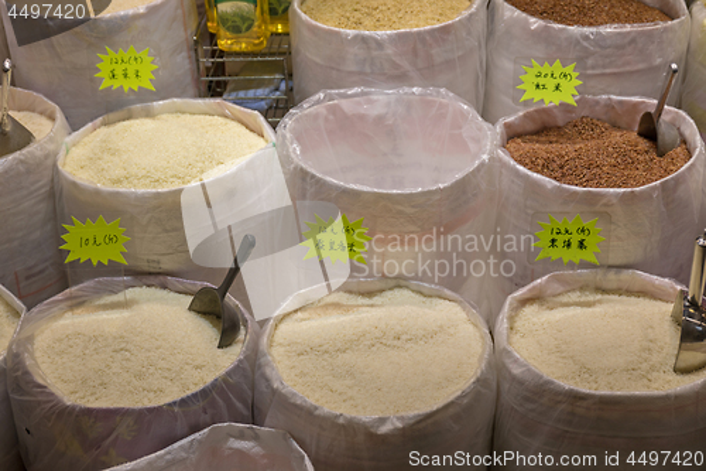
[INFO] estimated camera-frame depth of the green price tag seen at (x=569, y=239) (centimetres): 203.1
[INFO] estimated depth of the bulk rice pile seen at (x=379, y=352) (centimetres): 191.6
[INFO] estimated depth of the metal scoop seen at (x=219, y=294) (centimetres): 197.6
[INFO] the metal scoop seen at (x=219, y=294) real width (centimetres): 8.3
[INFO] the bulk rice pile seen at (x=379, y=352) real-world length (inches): 15.3
